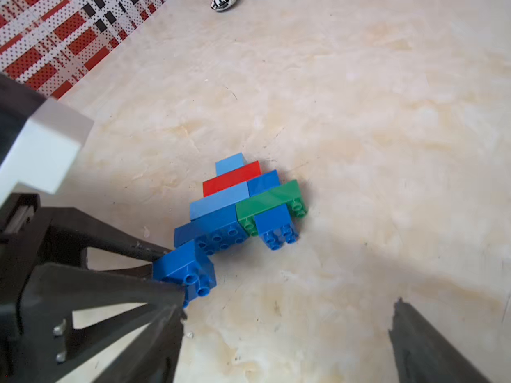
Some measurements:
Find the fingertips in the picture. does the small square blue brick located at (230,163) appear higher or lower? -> higher
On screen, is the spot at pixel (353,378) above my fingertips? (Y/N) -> N
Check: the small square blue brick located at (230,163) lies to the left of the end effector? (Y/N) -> Y
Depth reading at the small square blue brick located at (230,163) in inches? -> ~12.0 inches
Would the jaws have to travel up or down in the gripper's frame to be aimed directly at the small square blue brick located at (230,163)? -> down
